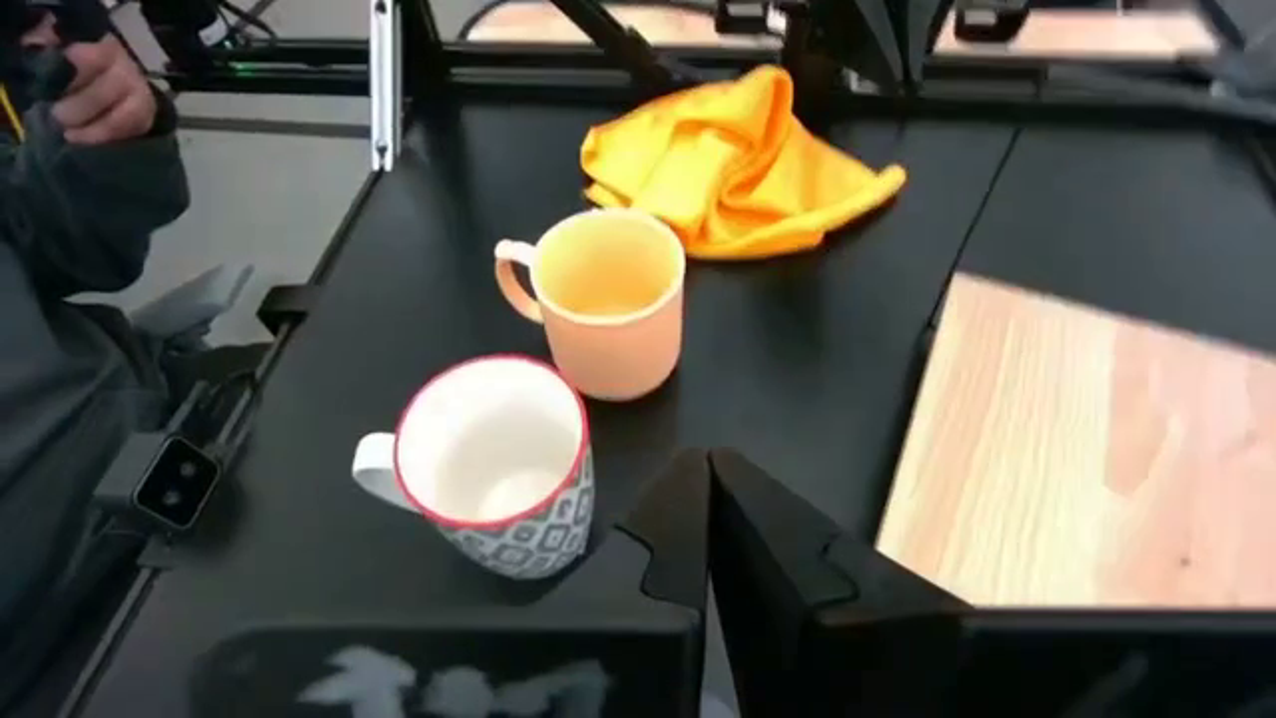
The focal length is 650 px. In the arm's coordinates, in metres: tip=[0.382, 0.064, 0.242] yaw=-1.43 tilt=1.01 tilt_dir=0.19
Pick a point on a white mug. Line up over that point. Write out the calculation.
White mug: pixel (489, 469)
Spot straight below the gripper: below the picture
Error right in the picture ≈ -0.088 m
Error up in the picture ≈ 0.082 m
Picture right, in the arm's axes = (cos(yaw), sin(yaw)) = (cos(-1.43), sin(-1.43)) = (0.140, -0.990)
Picture up, in the arm's axes = (-sin(yaw), cos(yaw)) = (0.990, 0.140)
Move = error right * picture right + error up * picture up = -0.088 * (0.140, -0.990) + 0.082 * (0.990, 0.140) = (0.069, 0.099) m
New position = tip + move = (0.382, 0.064) + (0.069, 0.099) = (0.451, 0.163) m
Length of the move = sqrt(0.069^2 + 0.099^2) = 0.121 m
Lined up before the move (within 0.02 m)? 0.121 >= 0.02, so no
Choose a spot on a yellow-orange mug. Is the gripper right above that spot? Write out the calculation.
Yellow-orange mug: pixel (609, 300)
Spot straight below the gripper: below the picture
Error right in the picture ≈ -0.047 m
Error up in the picture ≈ 0.232 m
Picture right, in the arm's axes = (cos(yaw), sin(yaw)) = (cos(-1.43), sin(-1.43)) = (0.140, -0.990)
Picture up, in the arm's axes = (-sin(yaw), cos(yaw)) = (0.990, 0.140)
Move = error right * picture right + error up * picture up = -0.047 * (0.140, -0.990) + 0.232 * (0.990, 0.140) = (0.223, 0.079) m
New position = tip + move = (0.382, 0.064) + (0.223, 0.079) = (0.605, 0.143) m
Length of the move = sqrt(0.223^2 + 0.079^2) = 0.237 m
Lined up (within 0.02 m)? 0.237 >= 0.02, so no
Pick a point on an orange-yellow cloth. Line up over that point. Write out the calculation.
Orange-yellow cloth: pixel (738, 156)
Spot straight below the gripper: below the picture
Error right in the picture ≈ 0.049 m
Error up in the picture ≈ 0.380 m
Picture right, in the arm's axes = (cos(yaw), sin(yaw)) = (cos(-1.43), sin(-1.43)) = (0.140, -0.990)
Picture up, in the arm's axes = (-sin(yaw), cos(yaw)) = (0.990, 0.140)
Move = error right * picture right + error up * picture up = 0.049 * (0.140, -0.990) + 0.380 * (0.990, 0.140) = (0.383, 0.005) m
New position = tip + move = (0.382, 0.064) + (0.383, 0.005) = (0.765, 0.069) m
Length of the move = sqrt(0.383^2 + 0.005^2) = 0.383 m
Lined up before the move (within 0.02 m)? 0.383 >= 0.02, so no
